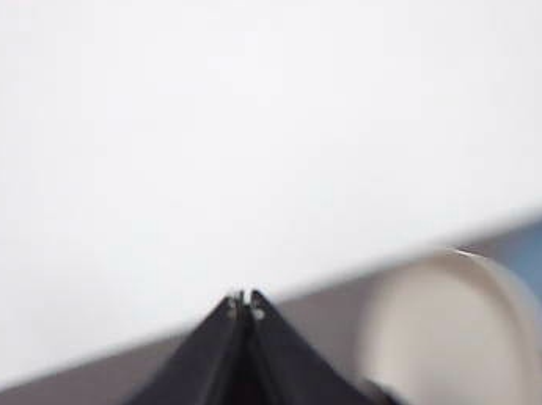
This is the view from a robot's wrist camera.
Depth reading at the spot at [332, 38] (centimetres)? Leave out the unit.
Answer: 86.0
depth from camera for the spot at [417, 55]
Measure in centimetres. Leave out the unit.
Answer: 91.0
Check whether the distance from the camera to the spot at [443, 80] is below 60 cm.
Answer: No
Can you tell if the spot at [57, 209] is more than 200 cm away from the camera?
Answer: No
Find the depth of the spot at [24, 200]. Measure in centimetres. Leave out the unit.
Answer: 78.1
Let me know the depth of the spot at [62, 288]. Measure in centimetres. Leave out the unit.
Answer: 83.3
How far from the spot at [417, 55] is the spot at [24, 200] (centimetres)? Leave out the unit.
Answer: 51.1
Please tell me the depth of the spot at [476, 30] as seen from the camera. Measure in centimetres. Leave out the unit.
Answer: 92.8
